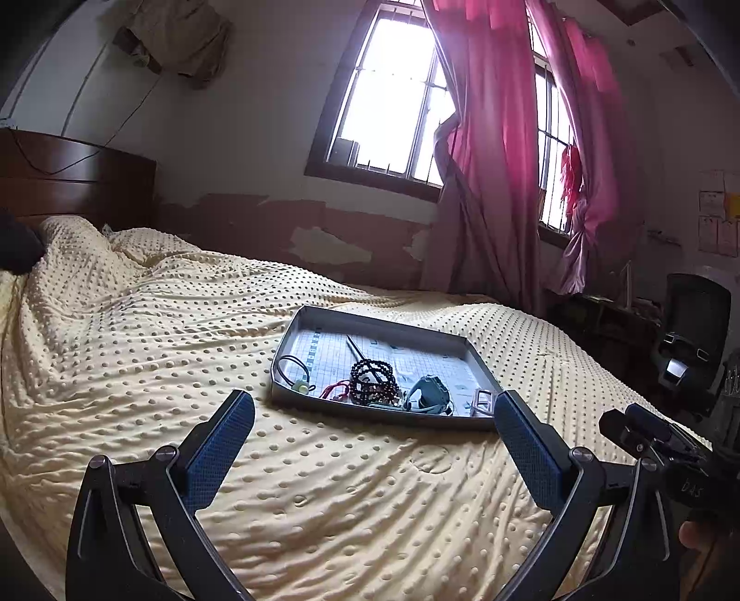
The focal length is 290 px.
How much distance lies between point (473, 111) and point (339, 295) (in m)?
1.155

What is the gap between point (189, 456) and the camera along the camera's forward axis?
64 mm

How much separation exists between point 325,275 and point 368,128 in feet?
2.626

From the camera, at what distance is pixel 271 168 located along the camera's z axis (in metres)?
1.154

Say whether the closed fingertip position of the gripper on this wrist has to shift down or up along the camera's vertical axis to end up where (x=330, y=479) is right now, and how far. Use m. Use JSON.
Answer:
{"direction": "down", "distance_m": 0.117}

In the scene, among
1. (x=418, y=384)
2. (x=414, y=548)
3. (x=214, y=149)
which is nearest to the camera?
(x=414, y=548)

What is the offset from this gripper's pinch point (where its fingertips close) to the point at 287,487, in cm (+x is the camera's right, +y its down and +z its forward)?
(-7.1, 11.3, 6.8)

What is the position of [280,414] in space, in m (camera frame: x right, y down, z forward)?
(-0.102, 0.115, 0.292)

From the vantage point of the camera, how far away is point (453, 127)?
1178 millimetres

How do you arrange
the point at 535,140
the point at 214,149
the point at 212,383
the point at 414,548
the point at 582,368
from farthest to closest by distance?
the point at 214,149 → the point at 535,140 → the point at 582,368 → the point at 212,383 → the point at 414,548

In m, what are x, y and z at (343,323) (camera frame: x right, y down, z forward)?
(-0.053, 0.023, 0.541)

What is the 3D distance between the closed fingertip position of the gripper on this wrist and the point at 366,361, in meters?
0.305

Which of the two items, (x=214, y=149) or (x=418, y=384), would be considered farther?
(x=214, y=149)

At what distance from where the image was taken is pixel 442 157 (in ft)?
3.938

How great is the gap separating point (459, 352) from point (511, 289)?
0.850 m

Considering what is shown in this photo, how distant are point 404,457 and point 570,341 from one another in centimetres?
74.2

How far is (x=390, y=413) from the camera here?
12.86 inches

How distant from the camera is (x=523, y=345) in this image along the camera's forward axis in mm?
625

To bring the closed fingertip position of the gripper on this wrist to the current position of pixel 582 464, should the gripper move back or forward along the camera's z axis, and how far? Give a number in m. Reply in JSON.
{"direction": "back", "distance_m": 0.075}

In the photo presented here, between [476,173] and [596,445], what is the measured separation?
126.3 cm

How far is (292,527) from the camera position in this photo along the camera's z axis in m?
0.165

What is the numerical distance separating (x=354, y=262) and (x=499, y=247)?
684 mm

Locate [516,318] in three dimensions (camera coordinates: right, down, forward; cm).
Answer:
(43.0, 2.1, 76.9)

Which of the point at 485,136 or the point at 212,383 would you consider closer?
the point at 212,383

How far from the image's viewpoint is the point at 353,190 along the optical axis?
1.211 metres

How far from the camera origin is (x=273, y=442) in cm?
24.6

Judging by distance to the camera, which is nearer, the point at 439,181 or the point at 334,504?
the point at 334,504
